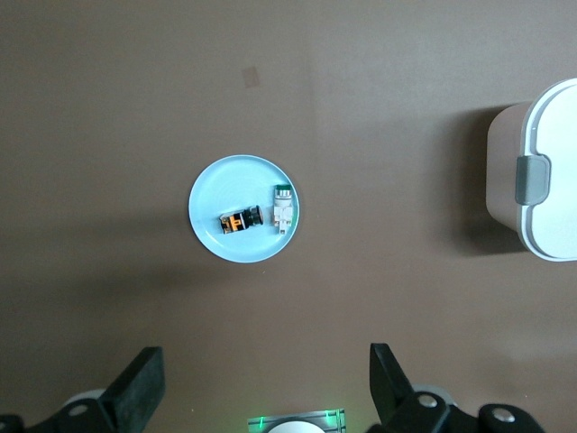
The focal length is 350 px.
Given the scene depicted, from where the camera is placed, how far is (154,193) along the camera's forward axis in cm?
59.6

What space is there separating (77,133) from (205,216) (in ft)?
0.81

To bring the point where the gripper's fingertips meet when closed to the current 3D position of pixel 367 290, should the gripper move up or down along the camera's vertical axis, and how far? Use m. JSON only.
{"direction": "down", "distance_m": 0.066}

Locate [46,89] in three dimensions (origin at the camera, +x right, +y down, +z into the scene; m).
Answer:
(-0.393, -0.209, 0.554)

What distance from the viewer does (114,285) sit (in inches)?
24.92

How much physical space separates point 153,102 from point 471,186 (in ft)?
1.81

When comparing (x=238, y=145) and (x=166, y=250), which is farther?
(x=166, y=250)

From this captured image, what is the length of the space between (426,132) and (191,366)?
0.61 m

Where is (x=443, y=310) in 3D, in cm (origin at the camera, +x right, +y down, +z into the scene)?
(28.6, 17.1, 65.6)

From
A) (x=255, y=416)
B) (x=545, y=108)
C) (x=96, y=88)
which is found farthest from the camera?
(x=255, y=416)

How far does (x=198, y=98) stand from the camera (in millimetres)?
561

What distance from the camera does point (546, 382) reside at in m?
0.69

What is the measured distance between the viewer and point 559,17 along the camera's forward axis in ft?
1.78

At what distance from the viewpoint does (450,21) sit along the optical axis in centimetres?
54.2

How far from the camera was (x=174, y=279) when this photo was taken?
0.63 metres

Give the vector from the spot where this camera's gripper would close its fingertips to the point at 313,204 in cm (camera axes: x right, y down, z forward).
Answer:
(4.8, -9.0, 44.2)

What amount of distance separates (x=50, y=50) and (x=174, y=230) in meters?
0.34

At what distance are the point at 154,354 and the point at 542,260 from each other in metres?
0.71

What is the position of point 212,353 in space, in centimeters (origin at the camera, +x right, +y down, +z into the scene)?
(-15.2, 25.5, 66.9)

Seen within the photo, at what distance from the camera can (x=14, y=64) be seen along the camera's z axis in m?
0.55

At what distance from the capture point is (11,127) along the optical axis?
56.6cm

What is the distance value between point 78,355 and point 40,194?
12.35 inches

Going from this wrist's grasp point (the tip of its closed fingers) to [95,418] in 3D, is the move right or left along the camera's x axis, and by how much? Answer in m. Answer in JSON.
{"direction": "left", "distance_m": 0.046}

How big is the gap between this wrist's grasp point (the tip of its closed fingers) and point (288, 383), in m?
0.58

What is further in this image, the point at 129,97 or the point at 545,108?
the point at 129,97

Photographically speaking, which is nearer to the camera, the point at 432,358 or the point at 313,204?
the point at 313,204

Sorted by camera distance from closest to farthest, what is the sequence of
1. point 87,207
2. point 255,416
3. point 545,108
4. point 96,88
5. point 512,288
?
1. point 545,108
2. point 96,88
3. point 87,207
4. point 512,288
5. point 255,416
